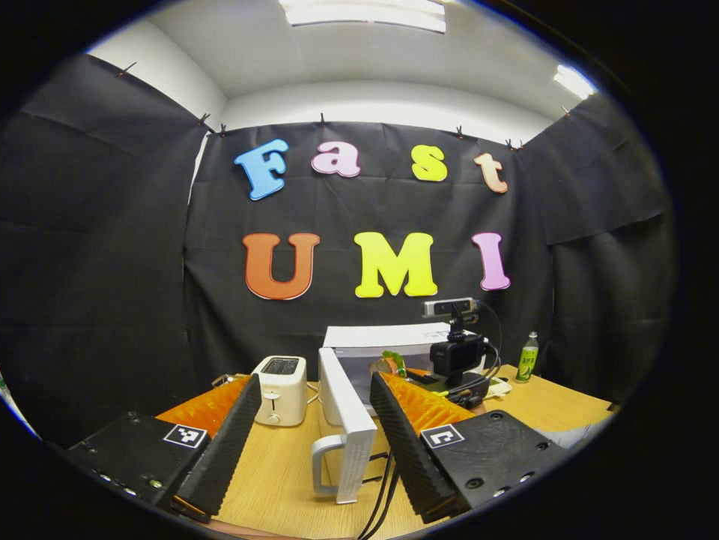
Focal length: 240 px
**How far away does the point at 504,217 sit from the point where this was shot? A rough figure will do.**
About 1.00 m

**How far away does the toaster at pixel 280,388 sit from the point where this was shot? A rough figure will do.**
About 0.43 m

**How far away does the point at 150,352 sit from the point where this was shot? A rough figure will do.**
About 0.55 m

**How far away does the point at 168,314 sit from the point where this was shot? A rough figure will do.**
About 0.67 m

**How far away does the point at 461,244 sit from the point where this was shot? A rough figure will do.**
About 0.97 m

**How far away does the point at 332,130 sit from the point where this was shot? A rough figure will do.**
About 1.00 m

